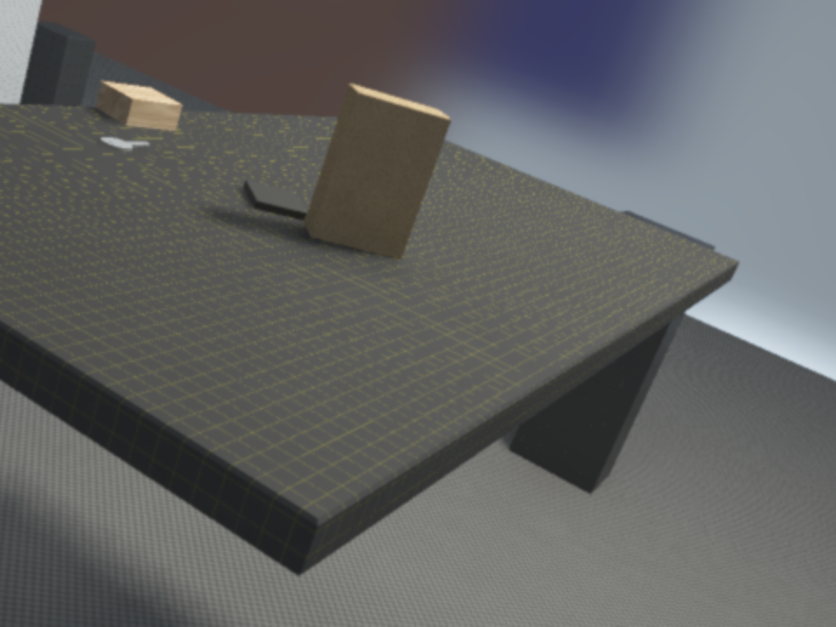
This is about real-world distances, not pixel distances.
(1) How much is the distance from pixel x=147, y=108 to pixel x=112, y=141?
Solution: 111 millimeters
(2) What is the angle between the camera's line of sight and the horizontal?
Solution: 17°
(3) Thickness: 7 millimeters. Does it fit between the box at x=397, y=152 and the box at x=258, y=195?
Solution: yep
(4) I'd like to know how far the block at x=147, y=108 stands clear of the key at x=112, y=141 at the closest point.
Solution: 61 millimeters
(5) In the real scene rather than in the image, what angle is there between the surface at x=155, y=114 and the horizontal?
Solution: 90°
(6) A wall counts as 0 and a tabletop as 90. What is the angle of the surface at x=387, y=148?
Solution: 0°
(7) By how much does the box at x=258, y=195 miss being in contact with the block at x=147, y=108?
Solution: 162 millimeters
